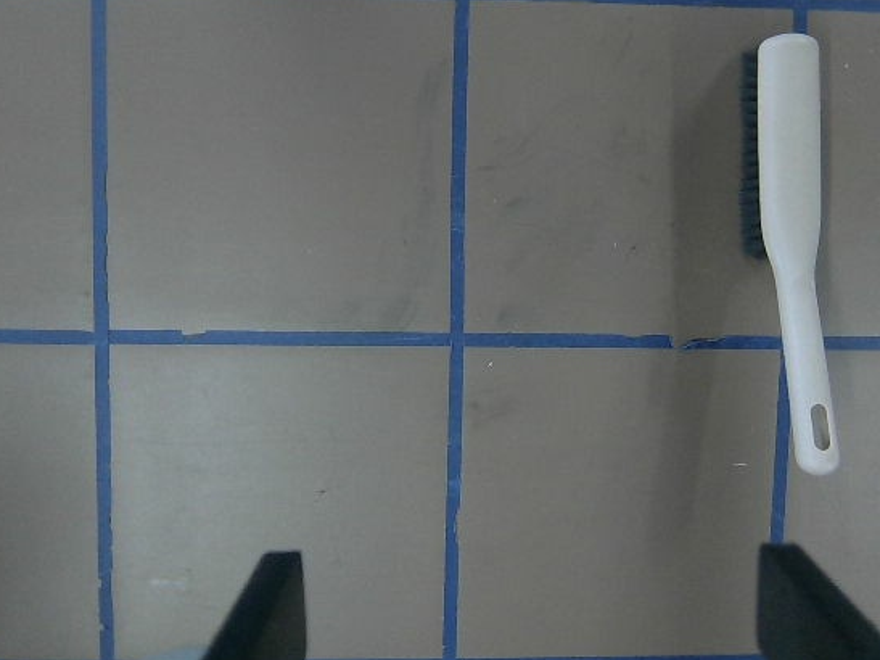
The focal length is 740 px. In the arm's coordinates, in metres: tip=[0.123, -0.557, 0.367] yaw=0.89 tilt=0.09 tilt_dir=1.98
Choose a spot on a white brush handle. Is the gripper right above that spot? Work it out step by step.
White brush handle: at (787, 57)
Going straight down, the gripper lands at: (469, 369)
Gap right in the picture ≈ 0.208 m
Gap up in the picture ≈ 0.206 m
Picture right, in the arm's axes = (cos(yaw), sin(yaw)) = (cos(0.89), sin(0.89)) = (0.629, 0.777)
Picture up, in the arm's axes = (-sin(yaw), cos(yaw)) = (-0.777, 0.629)
Move = gap right × picture right + gap up × picture up = 0.208 × (0.629, 0.777) + 0.206 × (-0.777, 0.629) = (-0.029, 0.291) m
Goal = tip + move = (0.123, -0.557) + (-0.029, 0.291) = (0.094, -0.266) m
Distance to move = √((-0.029)² + 0.291²) = 0.292 m
Lined up (within 0.02 m)? 0.292 ≥ 0.02, so no
